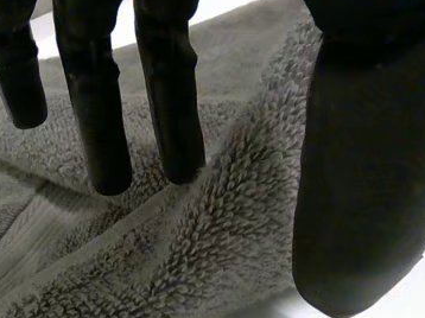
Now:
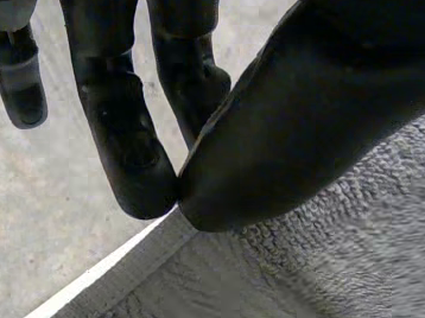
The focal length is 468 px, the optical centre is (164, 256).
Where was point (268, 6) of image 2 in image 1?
out of view
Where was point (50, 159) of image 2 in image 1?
out of view
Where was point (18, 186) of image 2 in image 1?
out of view
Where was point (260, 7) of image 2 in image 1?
out of view
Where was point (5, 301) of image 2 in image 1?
out of view
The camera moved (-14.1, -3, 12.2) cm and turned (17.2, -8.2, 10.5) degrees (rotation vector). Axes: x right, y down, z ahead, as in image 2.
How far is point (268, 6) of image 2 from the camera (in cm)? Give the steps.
Same point in image 1: out of view, so can't triangulate
Depth ≈ 69.2 cm
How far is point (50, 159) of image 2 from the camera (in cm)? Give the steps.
Same point in image 1: out of view, so can't triangulate
Depth ≈ 55.5 cm
